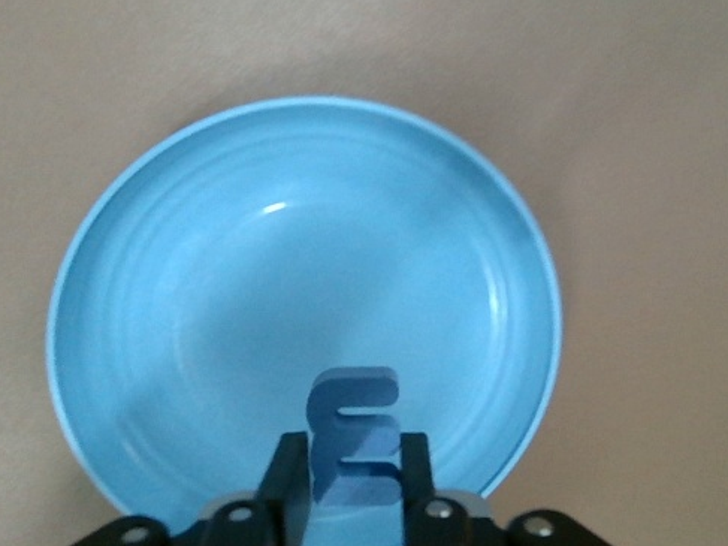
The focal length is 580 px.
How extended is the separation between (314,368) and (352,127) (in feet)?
0.336

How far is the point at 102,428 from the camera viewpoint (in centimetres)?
23.3

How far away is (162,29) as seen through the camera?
0.702 ft

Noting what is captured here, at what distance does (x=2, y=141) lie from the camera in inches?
8.58

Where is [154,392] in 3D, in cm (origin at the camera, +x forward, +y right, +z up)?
(24.3, -8.6, -4.9)

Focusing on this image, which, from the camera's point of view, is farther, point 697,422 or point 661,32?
point 697,422

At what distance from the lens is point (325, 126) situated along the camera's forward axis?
216 millimetres

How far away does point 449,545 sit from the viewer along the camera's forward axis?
10.6cm

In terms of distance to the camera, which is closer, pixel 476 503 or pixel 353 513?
pixel 476 503

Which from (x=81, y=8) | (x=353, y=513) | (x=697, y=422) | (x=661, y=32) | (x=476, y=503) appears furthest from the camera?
(x=697, y=422)

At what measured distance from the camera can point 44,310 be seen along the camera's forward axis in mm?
235

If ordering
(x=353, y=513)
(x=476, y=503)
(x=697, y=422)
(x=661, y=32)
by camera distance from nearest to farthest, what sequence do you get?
(x=476, y=503) → (x=661, y=32) → (x=353, y=513) → (x=697, y=422)

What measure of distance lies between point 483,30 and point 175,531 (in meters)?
0.238

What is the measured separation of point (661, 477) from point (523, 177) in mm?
176

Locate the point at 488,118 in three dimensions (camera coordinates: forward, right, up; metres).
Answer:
(0.236, 0.052, 0.064)

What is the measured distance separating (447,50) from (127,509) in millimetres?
222

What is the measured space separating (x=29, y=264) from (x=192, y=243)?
0.063 metres

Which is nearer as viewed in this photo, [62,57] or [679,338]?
[62,57]

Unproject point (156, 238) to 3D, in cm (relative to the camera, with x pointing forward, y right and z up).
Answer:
(22.5, -8.0, 1.3)

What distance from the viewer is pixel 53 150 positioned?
0.221m

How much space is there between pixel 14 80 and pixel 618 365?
28.1 cm

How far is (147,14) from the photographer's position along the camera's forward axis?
0.696 ft

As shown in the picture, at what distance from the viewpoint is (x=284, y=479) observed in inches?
5.35
